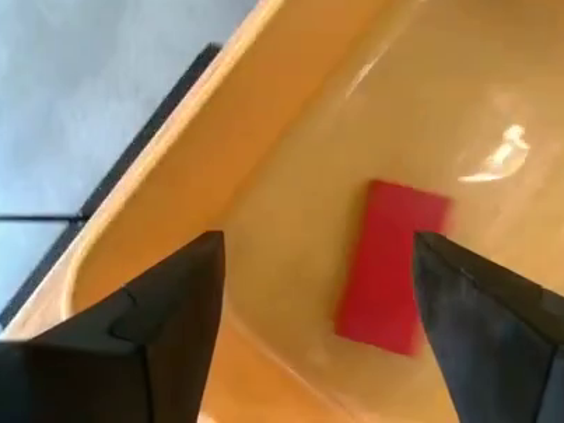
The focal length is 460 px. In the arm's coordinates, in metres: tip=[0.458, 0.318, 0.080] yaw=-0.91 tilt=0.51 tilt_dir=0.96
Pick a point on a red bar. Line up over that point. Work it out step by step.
Red bar: pixel (391, 265)
Where the gripper would land: (337, 247)
Gap right in the image ≈ 0.020 m
Gap up in the image ≈ -0.007 m
Image right, in the arm's axes = (cos(yaw), sin(yaw)) = (cos(-0.91), sin(-0.91)) = (0.614, -0.790)
Image up, in the arm's axes = (-sin(yaw), cos(yaw)) = (0.790, 0.614)
Move = gap right × image right + gap up × image up = 0.020 × (0.614, -0.790) + (-0.007) × (0.790, 0.614) = (0.007, -0.020) m
New position = tip + move = (0.458, 0.318) + (0.007, -0.020) = (0.465, 0.298) m
Length of the move = √(0.007² + (-0.020)²) = 0.021 m
Already lined up (within 0.02 m)? 0.021 ≥ 0.02, so no
